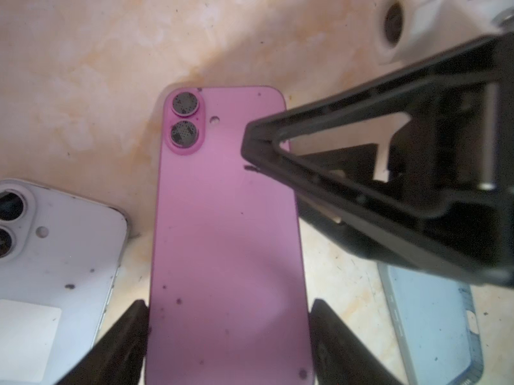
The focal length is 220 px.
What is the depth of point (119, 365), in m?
0.08
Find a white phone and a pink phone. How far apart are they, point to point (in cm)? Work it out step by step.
White phone: pixel (26, 309), depth ≈ 11.6 cm
Pink phone: pixel (229, 333), depth ≈ 9.1 cm
Difference in the image plane ≈ 10.9 cm
Depth difference = 11.6 − 9.1 = 2.5 cm
Straight-line distance = √(difference in the image plane² + depth difference²) = √(10.9² + 2.5²) = 11.2 cm
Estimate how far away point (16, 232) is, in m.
0.11
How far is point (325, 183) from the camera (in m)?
0.08
